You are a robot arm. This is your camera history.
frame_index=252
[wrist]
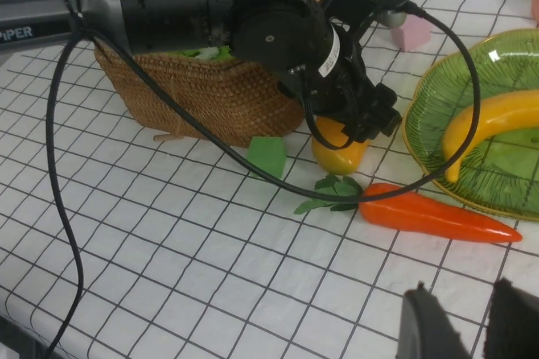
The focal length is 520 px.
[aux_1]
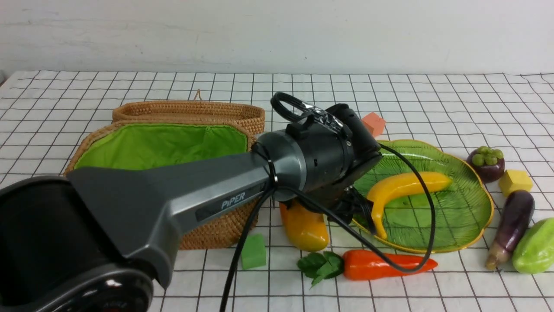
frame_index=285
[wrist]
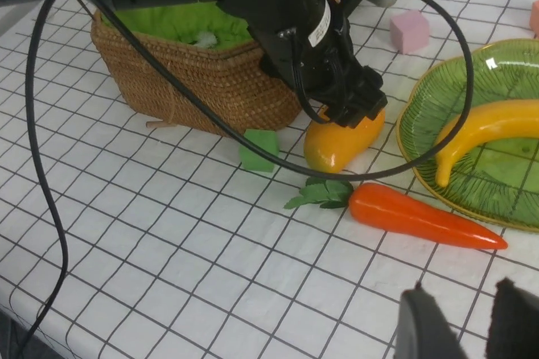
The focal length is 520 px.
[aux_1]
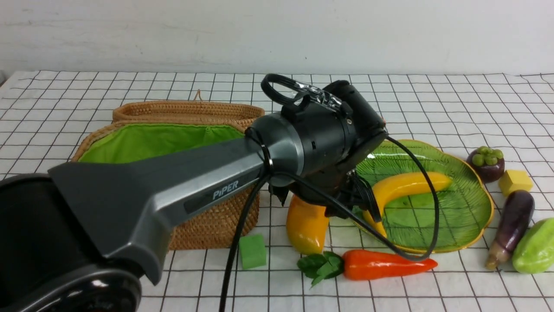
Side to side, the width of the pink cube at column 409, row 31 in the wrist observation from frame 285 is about 4.7 cm.
